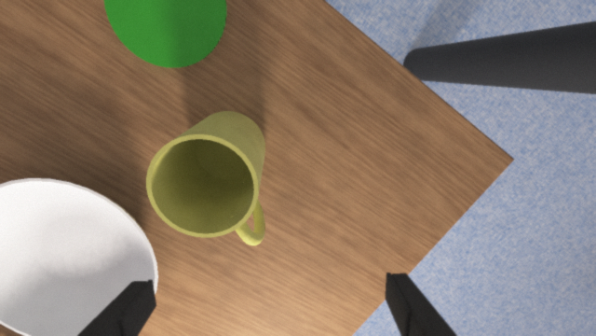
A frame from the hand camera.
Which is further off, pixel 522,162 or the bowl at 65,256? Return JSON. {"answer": "pixel 522,162"}
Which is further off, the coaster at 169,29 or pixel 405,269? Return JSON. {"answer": "pixel 405,269"}
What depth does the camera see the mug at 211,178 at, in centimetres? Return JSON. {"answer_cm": 30.6}
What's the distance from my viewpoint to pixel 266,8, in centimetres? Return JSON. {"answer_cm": 27.5}
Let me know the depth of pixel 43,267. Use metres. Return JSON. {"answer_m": 0.333}
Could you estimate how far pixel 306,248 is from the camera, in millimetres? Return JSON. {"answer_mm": 350}
